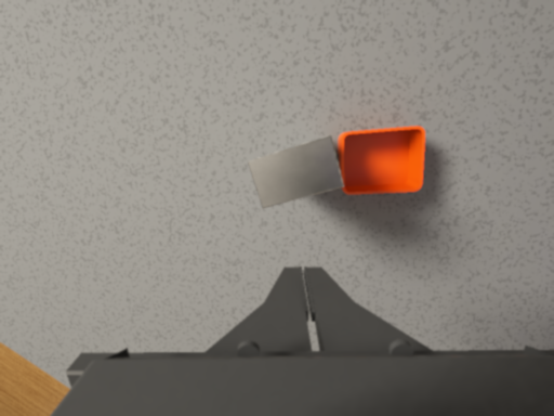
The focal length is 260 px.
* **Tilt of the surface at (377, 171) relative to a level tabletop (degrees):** 0°
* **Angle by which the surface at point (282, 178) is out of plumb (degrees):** 90°
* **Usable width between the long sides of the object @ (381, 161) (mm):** 54 millimetres
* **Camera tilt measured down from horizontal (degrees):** 73°
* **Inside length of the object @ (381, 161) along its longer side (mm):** 68 millimetres
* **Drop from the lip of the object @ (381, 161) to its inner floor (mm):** 32 millimetres
